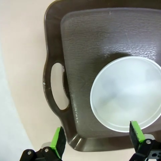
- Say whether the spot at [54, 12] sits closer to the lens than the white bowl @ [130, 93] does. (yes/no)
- Yes
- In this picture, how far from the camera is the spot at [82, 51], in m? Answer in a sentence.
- From the lens, the spot at [82, 51] is about 0.198 m away.
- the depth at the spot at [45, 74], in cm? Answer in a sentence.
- The spot at [45, 74] is at a depth of 18.7 cm.
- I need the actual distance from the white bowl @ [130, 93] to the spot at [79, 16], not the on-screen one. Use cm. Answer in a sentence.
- The 3D distance between the white bowl @ [130, 93] and the spot at [79, 16] comes to 15.8 cm.
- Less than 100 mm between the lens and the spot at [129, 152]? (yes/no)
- No
